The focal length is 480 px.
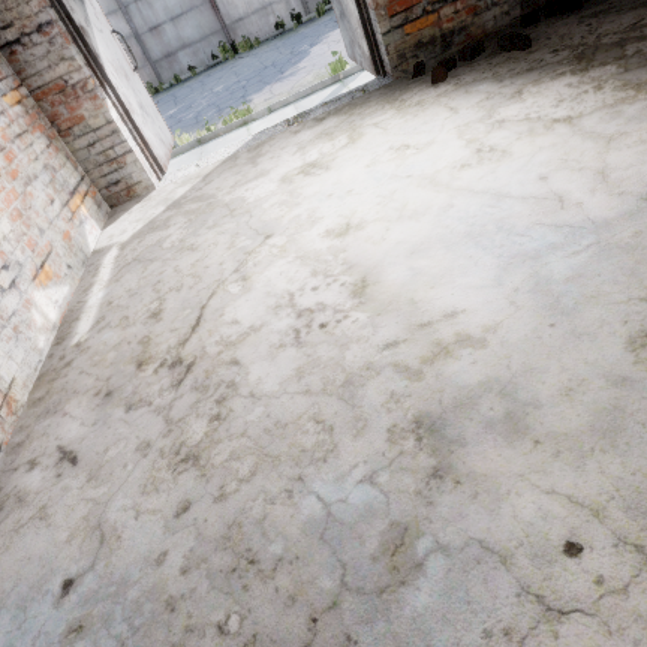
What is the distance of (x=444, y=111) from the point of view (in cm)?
329

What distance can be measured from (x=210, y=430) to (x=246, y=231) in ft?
5.00

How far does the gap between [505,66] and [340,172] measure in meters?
1.55

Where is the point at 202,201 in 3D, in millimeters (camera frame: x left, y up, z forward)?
(973, 989, 3691)

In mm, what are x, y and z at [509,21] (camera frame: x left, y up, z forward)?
(-1614, 2641, 4043)

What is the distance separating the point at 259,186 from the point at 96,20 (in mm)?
2653

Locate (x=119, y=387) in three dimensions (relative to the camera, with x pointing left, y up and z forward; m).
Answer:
(1.01, -0.30, 2.32)

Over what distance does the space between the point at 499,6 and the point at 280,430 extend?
412 cm

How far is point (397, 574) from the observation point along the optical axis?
133 centimetres

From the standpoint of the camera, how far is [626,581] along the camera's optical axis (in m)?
1.17

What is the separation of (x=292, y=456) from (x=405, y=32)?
378 cm

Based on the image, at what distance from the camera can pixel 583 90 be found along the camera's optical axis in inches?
111

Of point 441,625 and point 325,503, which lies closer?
point 441,625

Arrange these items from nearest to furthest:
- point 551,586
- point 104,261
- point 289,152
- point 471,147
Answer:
1. point 551,586
2. point 471,147
3. point 104,261
4. point 289,152

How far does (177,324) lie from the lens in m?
2.54

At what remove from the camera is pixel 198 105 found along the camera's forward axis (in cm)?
1205

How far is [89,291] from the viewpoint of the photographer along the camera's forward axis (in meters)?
3.23

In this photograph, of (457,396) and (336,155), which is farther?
(336,155)

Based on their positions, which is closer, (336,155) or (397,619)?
(397,619)

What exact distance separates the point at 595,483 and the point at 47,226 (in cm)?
347

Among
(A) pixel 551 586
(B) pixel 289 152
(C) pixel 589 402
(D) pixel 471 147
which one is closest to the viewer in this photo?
(A) pixel 551 586

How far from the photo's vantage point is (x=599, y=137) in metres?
2.42

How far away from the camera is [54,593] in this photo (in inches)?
64.3
